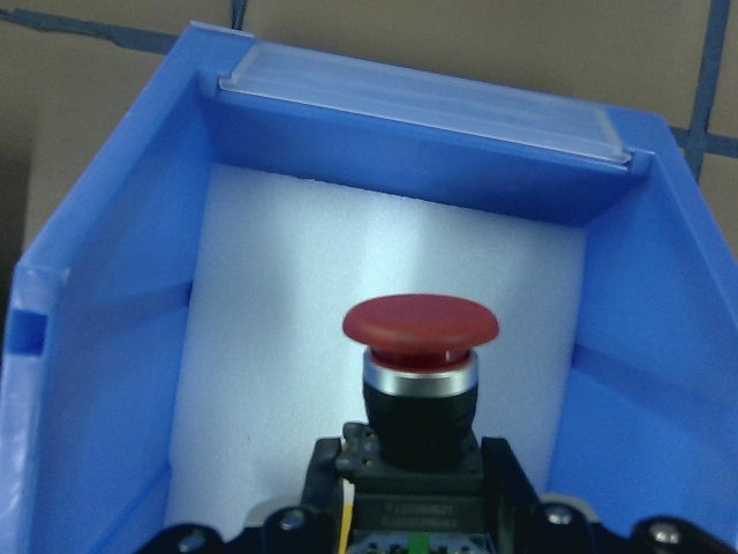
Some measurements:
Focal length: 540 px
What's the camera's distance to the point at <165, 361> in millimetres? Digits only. 215
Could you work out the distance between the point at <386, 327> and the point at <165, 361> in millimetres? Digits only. 116
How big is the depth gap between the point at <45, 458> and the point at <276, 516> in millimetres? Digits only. 24
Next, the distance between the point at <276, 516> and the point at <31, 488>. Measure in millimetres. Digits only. 67
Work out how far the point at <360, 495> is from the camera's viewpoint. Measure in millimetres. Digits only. 124
